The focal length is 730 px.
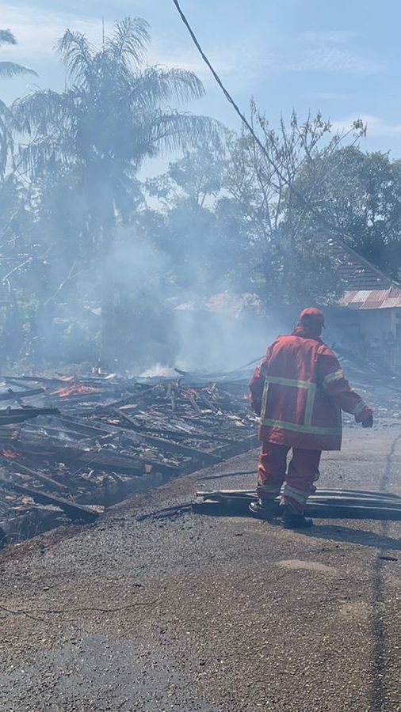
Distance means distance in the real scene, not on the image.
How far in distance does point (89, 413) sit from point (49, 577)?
6.93 metres

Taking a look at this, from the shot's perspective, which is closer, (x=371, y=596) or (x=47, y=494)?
(x=371, y=596)

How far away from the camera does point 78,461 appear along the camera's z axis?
8.48 metres

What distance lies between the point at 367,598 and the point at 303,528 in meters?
1.70

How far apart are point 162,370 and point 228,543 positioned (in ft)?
61.1

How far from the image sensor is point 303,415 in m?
6.08

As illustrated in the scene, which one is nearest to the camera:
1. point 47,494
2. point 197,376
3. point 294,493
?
point 294,493

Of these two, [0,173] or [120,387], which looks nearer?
[120,387]

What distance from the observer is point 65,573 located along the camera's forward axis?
499 centimetres

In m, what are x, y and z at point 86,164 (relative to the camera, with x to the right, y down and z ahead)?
(-3.79, -6.37, 24.17)

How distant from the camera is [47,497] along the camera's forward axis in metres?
6.85

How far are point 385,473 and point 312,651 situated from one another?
17.6ft

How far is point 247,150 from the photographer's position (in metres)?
27.3

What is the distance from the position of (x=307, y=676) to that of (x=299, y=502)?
101 inches

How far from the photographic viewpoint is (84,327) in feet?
83.8

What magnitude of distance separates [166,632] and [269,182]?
24651 mm

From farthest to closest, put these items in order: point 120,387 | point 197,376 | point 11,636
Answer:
point 197,376 → point 120,387 → point 11,636

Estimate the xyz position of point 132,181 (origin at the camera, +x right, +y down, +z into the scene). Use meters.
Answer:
(-2.36, -6.09, 25.31)

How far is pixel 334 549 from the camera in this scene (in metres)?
5.34

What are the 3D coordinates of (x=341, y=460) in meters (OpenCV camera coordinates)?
(1.92, 1.43, 9.87)

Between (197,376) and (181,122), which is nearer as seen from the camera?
(197,376)

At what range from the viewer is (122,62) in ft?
78.3

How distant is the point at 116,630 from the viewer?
3.96 meters
